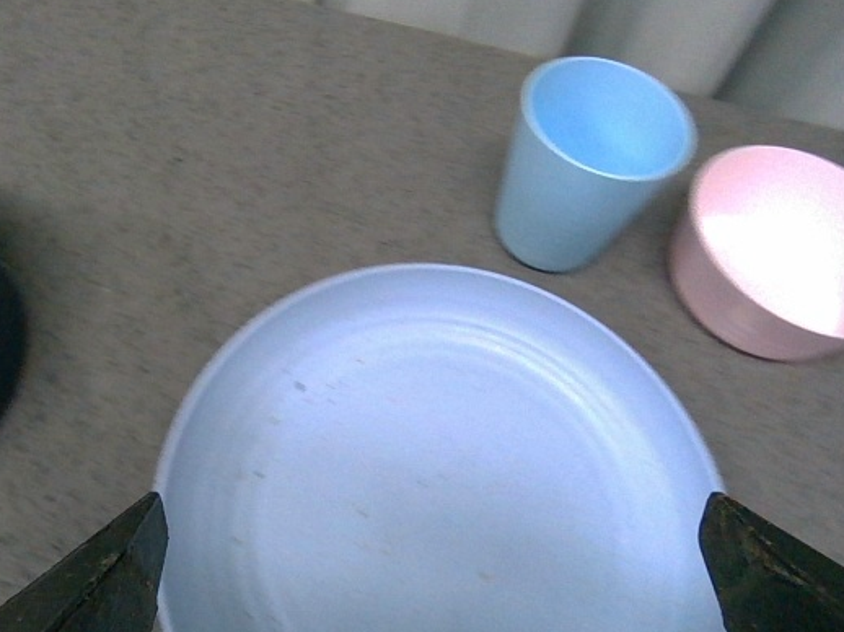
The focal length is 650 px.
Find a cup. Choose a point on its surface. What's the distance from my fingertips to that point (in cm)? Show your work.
Where the fingertips would meet: at (417, 510), depth ≈ 10.0 cm
Cup: at (605, 136), depth ≈ 32.0 cm
Ahead = object depth - fingertip depth = 32.0 - 10.0 = 22.0 cm
Right of the fingertips ≈ 11.1 cm
Down from the fingertips ≈ -13.6 cm
Straight-line distance = sqrt(ahead^2 + right^2 + down^2) = sqrt(22.0^2 + 11.1^2 + (-13.6)^2) = 28.1 cm
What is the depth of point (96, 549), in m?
0.084
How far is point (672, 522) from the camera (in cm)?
25.9
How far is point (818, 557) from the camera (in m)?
0.084
